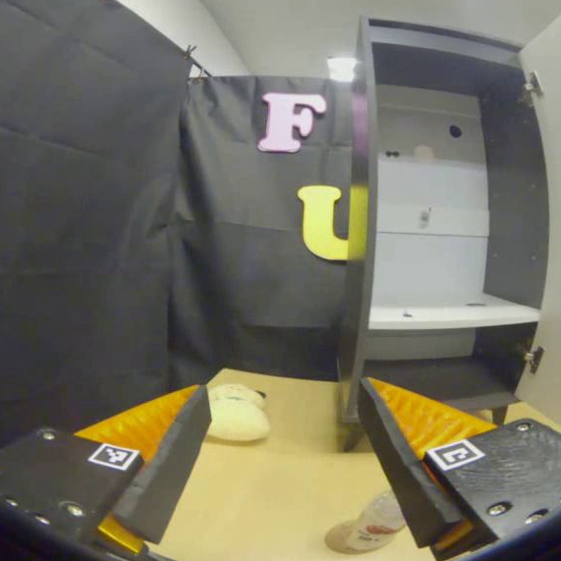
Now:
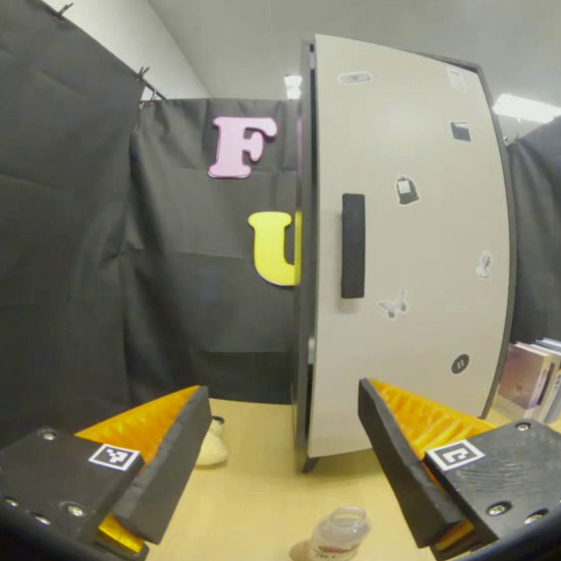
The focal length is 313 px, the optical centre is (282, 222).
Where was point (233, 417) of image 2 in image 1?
[275, 392]
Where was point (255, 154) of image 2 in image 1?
[305, 130]
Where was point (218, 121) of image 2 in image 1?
[268, 97]
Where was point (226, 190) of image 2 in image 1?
[276, 164]
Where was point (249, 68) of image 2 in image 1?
[293, 48]
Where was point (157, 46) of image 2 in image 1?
[200, 27]
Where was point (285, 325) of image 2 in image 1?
[332, 301]
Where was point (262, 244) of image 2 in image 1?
[311, 217]
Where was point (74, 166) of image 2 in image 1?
[124, 138]
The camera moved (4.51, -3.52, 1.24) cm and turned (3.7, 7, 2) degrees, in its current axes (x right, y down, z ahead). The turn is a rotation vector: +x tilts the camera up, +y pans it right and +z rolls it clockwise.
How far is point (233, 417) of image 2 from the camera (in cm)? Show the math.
In image 1: (275, 392)
Lens distortion: too large to triangulate
Depth by eye ≈ 78.3 cm
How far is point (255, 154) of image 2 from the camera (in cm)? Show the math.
In image 1: (305, 130)
Lens distortion: too large to triangulate
Depth by eye ≈ 149.9 cm
